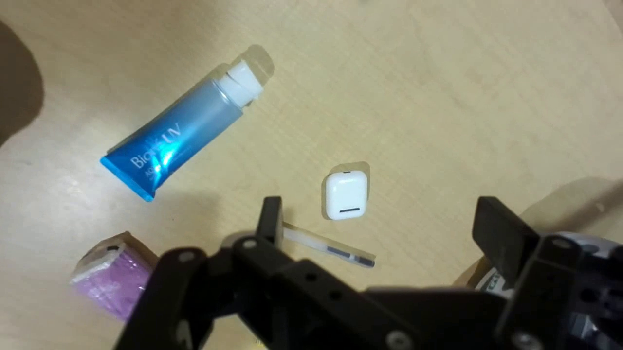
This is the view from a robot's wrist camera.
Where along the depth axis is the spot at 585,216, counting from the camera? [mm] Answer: 481 millimeters.
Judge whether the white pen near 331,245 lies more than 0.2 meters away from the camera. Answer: Yes.
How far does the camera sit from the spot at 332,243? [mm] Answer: 407 millimeters.
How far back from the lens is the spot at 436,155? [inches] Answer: 15.4 inches.
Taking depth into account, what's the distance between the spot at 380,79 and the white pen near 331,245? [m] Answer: 0.189 meters.
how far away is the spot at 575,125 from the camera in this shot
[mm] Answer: 417 millimeters.
